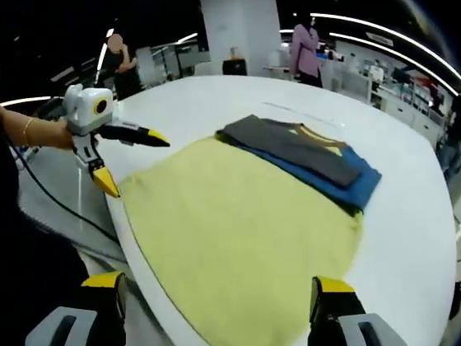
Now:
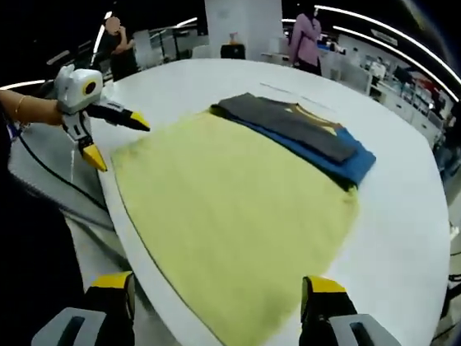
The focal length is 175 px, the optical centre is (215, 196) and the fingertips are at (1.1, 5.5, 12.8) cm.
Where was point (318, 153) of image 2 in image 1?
[323, 178]
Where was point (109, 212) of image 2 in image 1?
[119, 241]
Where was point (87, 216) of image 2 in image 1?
[101, 251]
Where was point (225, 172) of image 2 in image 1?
[233, 204]
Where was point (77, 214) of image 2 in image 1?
[90, 249]
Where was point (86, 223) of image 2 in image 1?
[99, 256]
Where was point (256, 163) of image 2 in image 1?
[263, 194]
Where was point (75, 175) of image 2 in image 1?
[84, 207]
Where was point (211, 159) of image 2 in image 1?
[218, 190]
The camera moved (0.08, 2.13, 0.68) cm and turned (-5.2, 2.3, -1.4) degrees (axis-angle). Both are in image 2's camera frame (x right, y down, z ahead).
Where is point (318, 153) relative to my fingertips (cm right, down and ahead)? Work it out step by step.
In image 1: (323, 178)
Lens distortion: too large to triangulate
Estimated depth ≈ 23.9 cm
Right of the camera ≈ 16.5 cm
Down from the camera ≈ -6.9 cm
Offset = (right, down, depth) - fingertips = (16.5, -6.9, 23.9) - (1.1, 5.5, 12.8) = (15.4, -12.4, 11.1) cm
Between the fingers? no
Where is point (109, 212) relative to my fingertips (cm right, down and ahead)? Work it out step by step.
In image 1: (119, 241)
Lens distortion: too large to triangulate
Estimated depth ≈ 20.8 cm
Right of the camera ≈ -14.6 cm
Down from the camera ≈ 2.1 cm
Offset = (right, down, depth) - fingertips = (-14.6, 2.1, 20.8) - (1.1, 5.5, 12.8) = (-15.7, -3.4, 8.0) cm
Between the fingers? no
